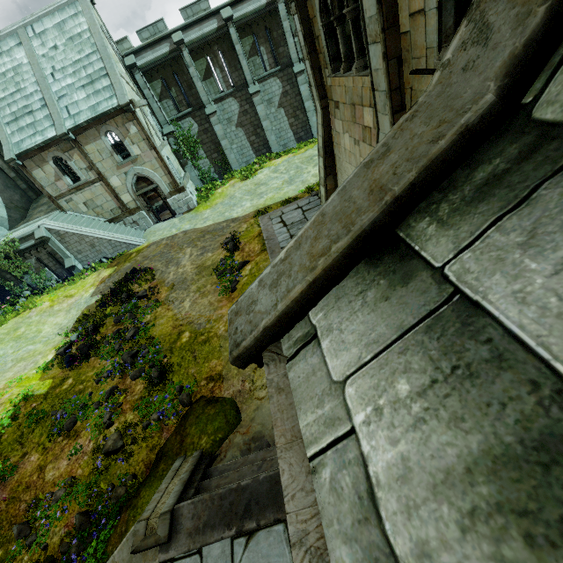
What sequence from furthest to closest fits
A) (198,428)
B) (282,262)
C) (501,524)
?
(198,428) → (282,262) → (501,524)

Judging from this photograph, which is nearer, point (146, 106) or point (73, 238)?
point (73, 238)

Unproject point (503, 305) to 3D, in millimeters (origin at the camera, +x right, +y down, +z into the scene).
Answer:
(849, 92, 1076)

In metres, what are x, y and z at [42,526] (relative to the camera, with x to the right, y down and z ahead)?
(-5.88, 6.03, 6.93)

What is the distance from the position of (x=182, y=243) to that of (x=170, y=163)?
777 centimetres

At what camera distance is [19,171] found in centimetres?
2252

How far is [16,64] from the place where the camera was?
17.7m

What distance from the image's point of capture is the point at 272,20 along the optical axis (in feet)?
65.5

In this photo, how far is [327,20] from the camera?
7.50 metres

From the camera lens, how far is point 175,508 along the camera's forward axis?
5.18 m

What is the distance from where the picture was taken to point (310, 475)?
4.56 ft

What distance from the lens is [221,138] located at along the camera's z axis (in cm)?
2297

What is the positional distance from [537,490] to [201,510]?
5848 millimetres

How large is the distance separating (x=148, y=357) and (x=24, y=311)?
11959mm

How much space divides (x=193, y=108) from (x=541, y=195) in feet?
85.0

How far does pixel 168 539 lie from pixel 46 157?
22.8 meters

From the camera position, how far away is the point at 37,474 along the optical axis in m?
8.23

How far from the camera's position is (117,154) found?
19.0 metres

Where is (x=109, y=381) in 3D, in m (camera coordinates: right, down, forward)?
(-6.27, 3.64, 10.26)

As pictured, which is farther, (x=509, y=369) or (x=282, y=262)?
(x=282, y=262)

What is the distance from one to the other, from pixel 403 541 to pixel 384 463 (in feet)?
0.77

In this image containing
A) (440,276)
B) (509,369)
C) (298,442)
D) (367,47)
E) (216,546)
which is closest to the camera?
(509,369)

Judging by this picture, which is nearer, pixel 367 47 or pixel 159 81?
pixel 367 47
